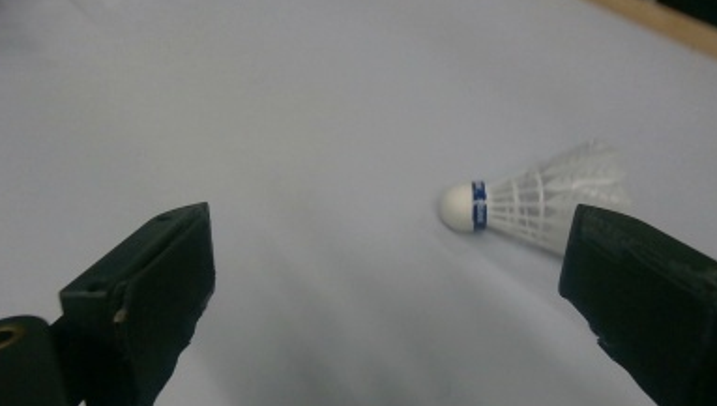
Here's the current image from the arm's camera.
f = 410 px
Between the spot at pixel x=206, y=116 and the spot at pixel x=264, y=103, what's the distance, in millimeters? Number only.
38
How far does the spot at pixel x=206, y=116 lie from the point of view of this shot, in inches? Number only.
10.1
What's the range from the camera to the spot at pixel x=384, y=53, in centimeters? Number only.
30.5
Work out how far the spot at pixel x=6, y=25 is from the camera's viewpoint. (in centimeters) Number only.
29.6
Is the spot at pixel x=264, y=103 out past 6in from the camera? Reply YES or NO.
YES.
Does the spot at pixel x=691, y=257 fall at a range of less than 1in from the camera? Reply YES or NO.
NO.
